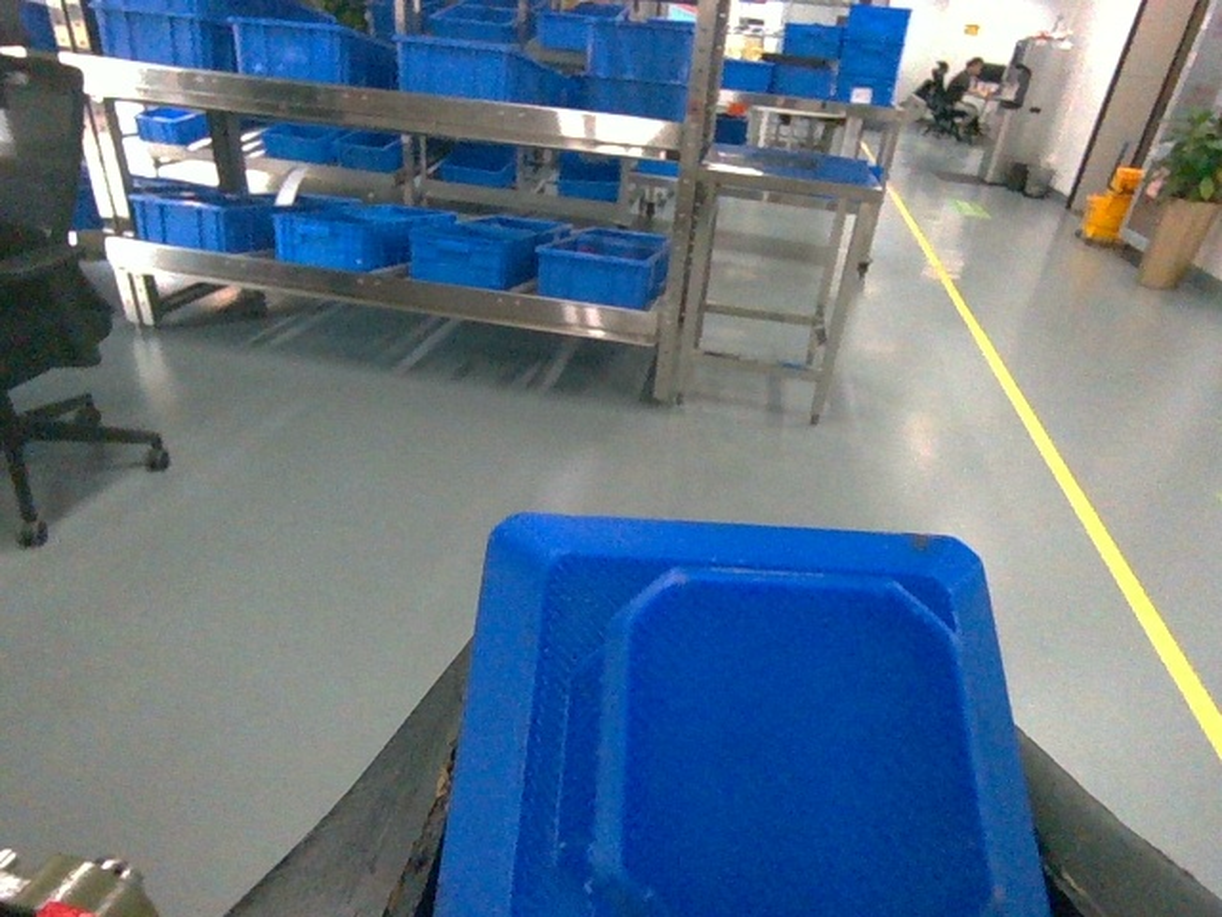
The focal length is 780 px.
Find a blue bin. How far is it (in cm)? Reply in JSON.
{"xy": [600, 266], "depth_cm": 232.9}
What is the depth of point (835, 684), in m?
0.066
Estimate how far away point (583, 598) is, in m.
0.067
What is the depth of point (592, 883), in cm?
6.0
